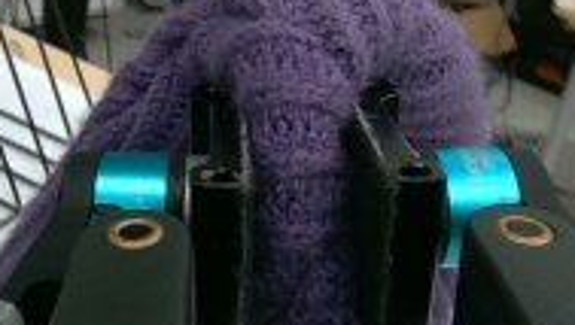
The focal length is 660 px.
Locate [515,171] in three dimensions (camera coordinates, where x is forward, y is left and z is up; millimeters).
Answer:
(91, -30, -1)

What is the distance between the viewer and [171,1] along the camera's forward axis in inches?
119.07

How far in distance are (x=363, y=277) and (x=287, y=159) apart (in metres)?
0.019

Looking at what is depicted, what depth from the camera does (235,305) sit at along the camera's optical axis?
87 mm

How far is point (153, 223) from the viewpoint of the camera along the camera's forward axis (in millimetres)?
73

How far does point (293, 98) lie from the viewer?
0.096 m

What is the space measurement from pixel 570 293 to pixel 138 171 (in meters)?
0.050

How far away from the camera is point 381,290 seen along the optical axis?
0.089m

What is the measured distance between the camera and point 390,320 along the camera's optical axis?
0.091 m

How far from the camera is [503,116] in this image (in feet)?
8.488

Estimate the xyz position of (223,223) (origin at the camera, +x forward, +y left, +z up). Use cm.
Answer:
(8.3, 0.8, -0.7)

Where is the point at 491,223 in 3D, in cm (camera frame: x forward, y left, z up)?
(7.8, -2.3, -0.7)

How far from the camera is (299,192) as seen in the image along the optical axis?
0.307 ft

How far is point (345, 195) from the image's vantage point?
97mm

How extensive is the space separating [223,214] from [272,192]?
12 millimetres
